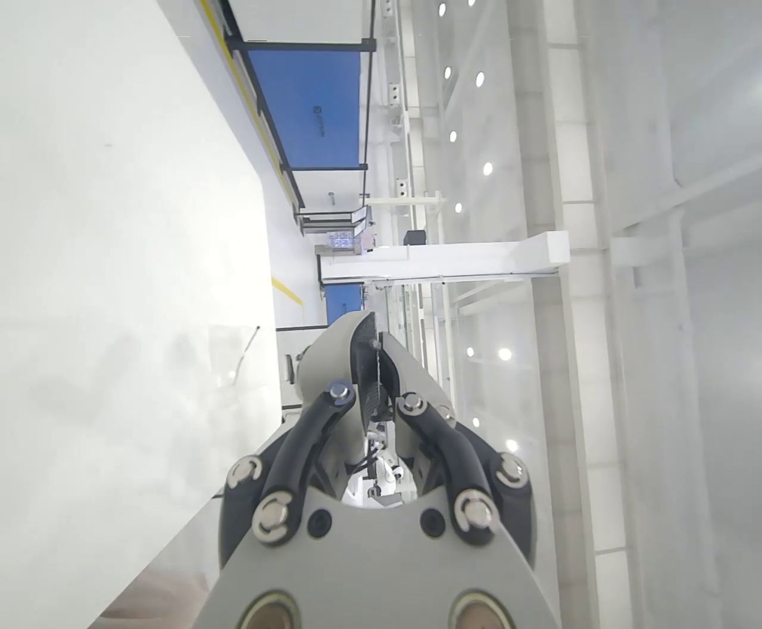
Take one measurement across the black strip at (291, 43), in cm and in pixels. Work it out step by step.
Real size ≈ 79.6 cm
Edge pixels: (226, 41), (375, 46)
Apparent size = √((375 - 226)² + (46 - 41)²) = 149 px
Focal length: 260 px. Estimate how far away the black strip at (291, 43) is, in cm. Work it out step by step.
Distance from the camera = focal length × real size / apparent size = 260 × 79.6 / 149 = 138.9 cm
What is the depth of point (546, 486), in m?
3.372
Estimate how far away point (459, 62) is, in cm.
420.5
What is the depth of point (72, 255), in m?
0.182
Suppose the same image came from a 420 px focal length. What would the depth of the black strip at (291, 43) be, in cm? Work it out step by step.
Distance from the camera = focal length × real size / apparent size = 420 × 79.6 / 149 = 224.4 cm
